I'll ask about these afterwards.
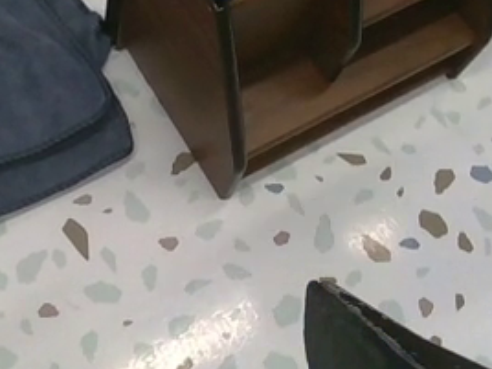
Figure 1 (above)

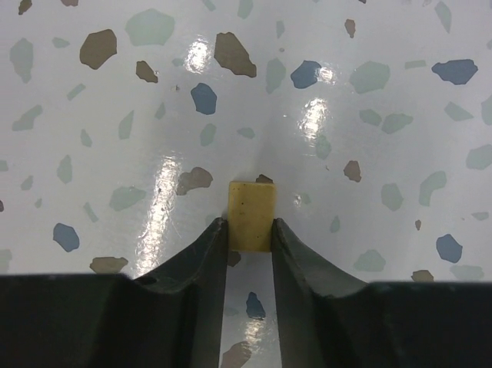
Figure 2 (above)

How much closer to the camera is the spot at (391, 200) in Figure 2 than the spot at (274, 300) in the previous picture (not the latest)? 259 millimetres
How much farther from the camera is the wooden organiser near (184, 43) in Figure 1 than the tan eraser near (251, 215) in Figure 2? 223 millimetres
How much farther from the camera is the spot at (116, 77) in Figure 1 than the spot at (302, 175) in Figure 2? 298 millimetres
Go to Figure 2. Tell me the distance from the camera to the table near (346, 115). about 149 millimetres
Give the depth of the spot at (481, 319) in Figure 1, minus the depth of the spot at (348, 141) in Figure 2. 279 millimetres
